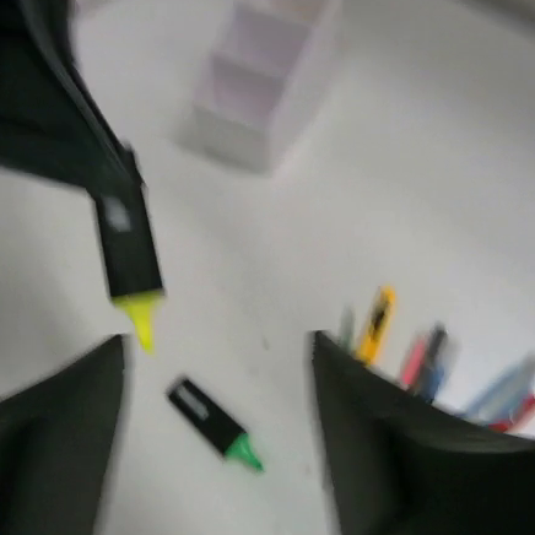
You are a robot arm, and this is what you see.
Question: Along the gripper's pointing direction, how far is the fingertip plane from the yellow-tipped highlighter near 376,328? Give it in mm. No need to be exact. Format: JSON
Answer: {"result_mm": 155}

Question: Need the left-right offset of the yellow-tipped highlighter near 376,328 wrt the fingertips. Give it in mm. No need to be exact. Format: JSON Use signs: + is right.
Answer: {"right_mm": 127}

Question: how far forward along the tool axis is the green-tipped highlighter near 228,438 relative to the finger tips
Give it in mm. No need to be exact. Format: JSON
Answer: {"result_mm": 67}

